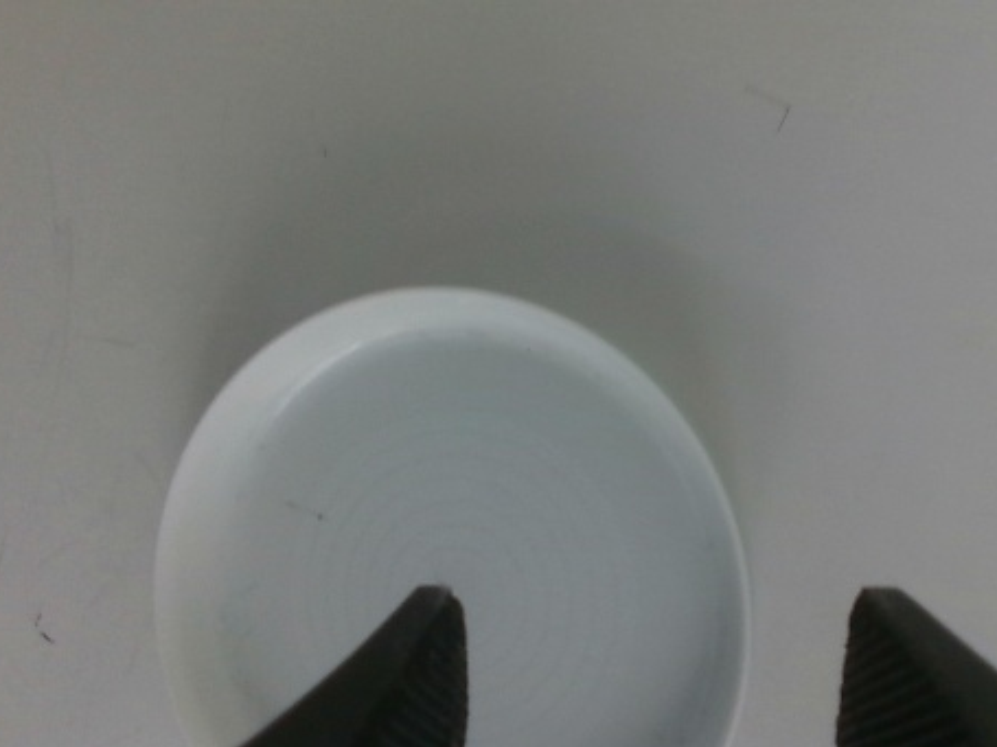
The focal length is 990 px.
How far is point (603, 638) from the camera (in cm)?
29.7
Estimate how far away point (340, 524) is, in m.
0.309
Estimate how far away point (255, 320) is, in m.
0.322
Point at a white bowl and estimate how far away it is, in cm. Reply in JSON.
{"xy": [437, 445], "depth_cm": 30.4}
